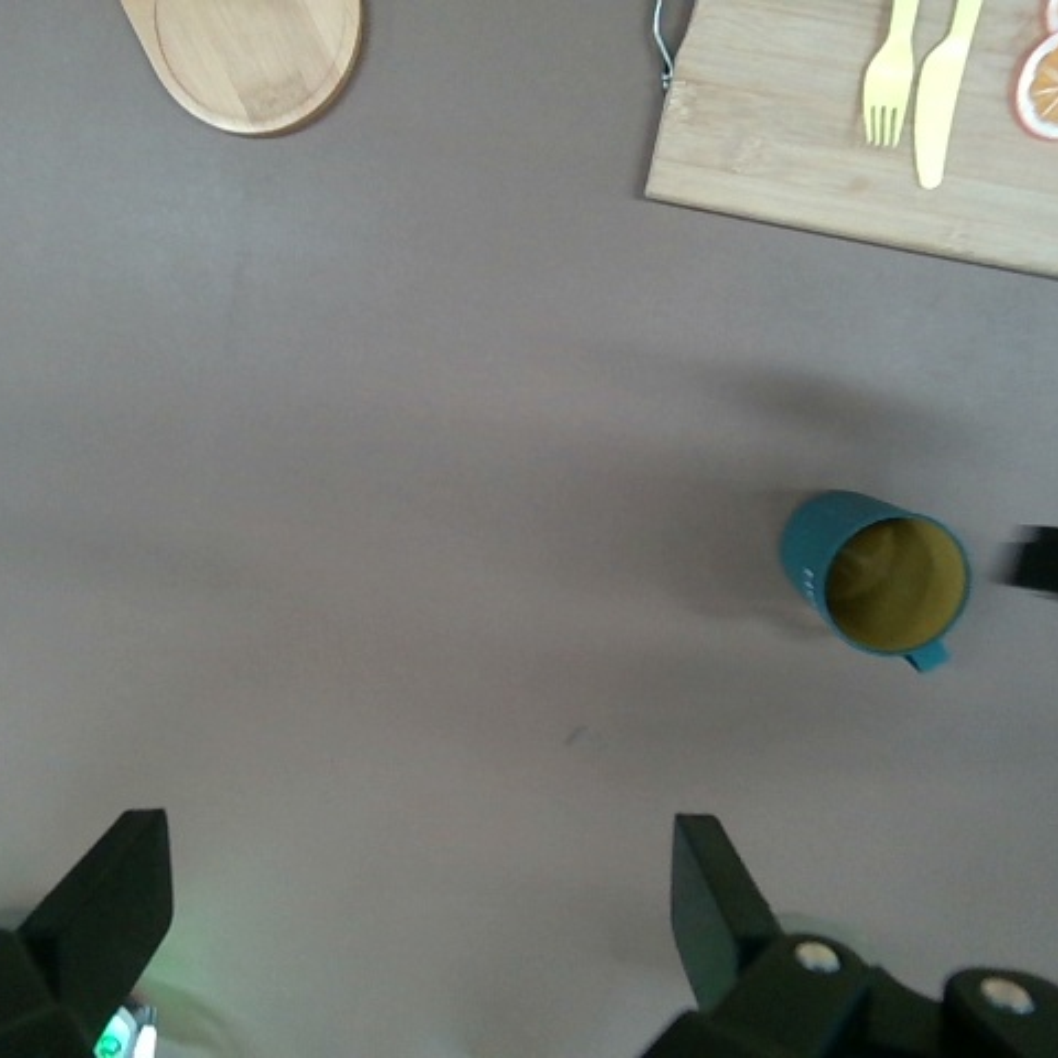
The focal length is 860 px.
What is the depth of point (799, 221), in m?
0.512
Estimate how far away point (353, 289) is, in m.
0.556
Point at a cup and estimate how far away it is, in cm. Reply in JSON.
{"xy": [880, 571], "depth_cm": 54.4}
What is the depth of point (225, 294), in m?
0.563
